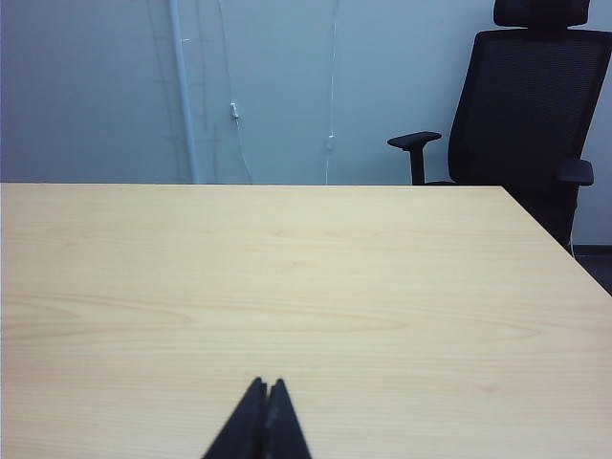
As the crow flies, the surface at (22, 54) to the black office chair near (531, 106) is 6.8 feet.
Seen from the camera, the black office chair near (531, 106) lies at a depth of 5.0 feet.
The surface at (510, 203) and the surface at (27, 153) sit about 7.2 feet from each other.
